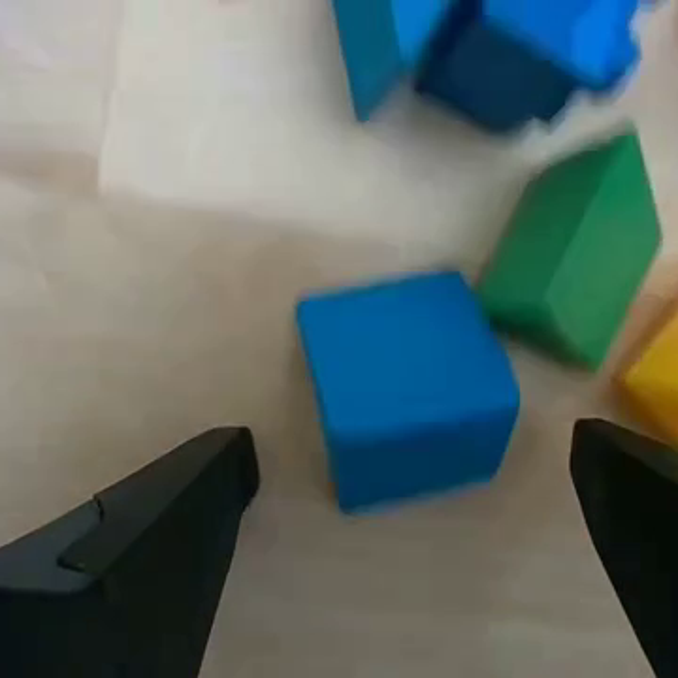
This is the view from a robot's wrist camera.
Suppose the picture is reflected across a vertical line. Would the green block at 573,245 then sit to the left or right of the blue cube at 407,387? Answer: Left.
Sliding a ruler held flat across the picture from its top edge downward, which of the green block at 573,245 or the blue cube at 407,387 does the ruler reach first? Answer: The green block.
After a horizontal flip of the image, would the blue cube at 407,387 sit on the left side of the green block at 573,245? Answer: No.
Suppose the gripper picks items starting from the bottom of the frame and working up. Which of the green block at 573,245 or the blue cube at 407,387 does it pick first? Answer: The blue cube.
